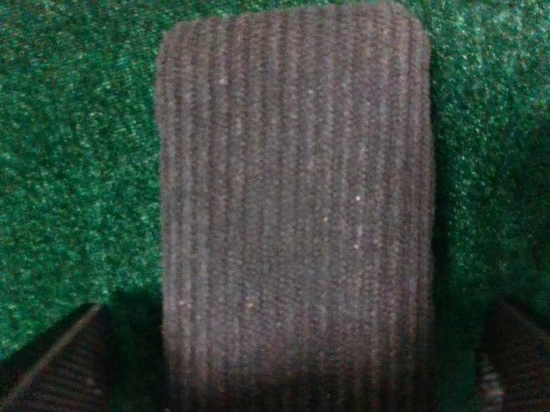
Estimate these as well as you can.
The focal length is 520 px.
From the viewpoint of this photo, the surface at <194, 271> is 10.5 centimeters away.
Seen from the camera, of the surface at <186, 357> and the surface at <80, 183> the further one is the surface at <80, 183>.
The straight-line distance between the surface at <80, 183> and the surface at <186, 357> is 5.1 centimeters.
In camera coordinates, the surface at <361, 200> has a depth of 10.3 centimeters.
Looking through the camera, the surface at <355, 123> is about 10.3 centimeters away.
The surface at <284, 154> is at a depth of 10.3 centimeters.
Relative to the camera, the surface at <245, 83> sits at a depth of 10.3 centimeters.
